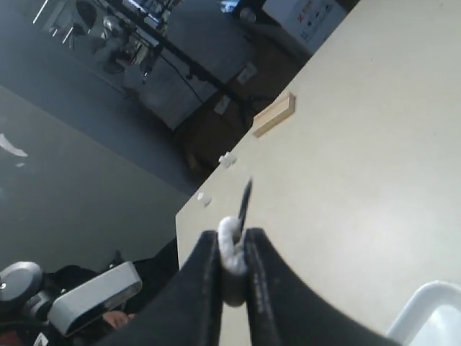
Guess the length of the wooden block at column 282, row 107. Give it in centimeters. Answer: ~11.3 cm
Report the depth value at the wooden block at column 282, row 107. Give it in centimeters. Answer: ~72.7 cm
